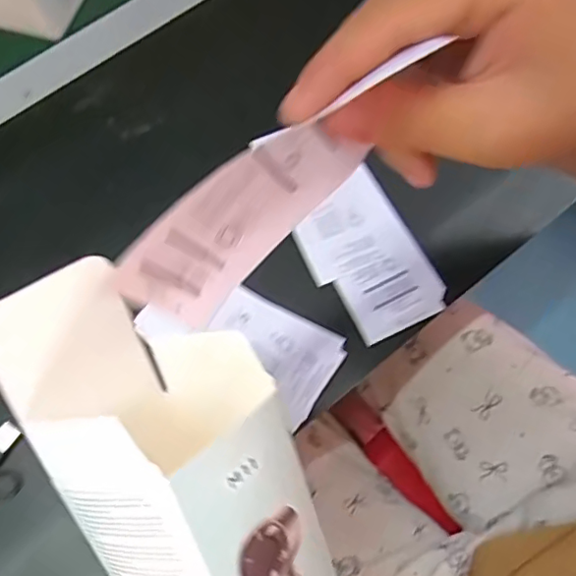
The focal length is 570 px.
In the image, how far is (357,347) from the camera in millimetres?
364

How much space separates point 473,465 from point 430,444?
4.0 cm

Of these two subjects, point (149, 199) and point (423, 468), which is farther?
point (423, 468)

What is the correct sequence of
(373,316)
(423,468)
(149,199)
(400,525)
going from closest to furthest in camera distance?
(373,316), (149,199), (400,525), (423,468)

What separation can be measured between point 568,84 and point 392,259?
0.678 ft

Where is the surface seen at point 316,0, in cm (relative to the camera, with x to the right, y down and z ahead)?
(2.2, -22.6, 45.0)

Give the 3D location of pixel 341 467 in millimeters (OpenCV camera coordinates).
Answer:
(46, 155, 496)

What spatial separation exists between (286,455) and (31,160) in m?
0.305

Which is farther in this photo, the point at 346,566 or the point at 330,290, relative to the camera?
the point at 346,566

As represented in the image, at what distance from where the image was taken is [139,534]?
213mm

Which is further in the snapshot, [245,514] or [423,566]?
[423,566]

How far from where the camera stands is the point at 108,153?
41.4 cm

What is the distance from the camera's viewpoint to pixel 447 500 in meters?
0.519

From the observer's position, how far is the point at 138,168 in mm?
411

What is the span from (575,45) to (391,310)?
20.9 centimetres

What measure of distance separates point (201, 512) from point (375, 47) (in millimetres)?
165

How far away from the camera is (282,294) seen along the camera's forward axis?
37.1cm

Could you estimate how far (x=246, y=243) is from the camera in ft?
0.644

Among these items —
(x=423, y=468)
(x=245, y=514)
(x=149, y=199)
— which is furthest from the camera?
(x=423, y=468)

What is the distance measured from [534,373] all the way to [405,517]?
0.164m

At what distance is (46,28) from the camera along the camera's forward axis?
443mm

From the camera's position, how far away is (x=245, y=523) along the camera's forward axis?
0.723 ft

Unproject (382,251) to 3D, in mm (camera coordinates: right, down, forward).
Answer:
(63, -25, 381)
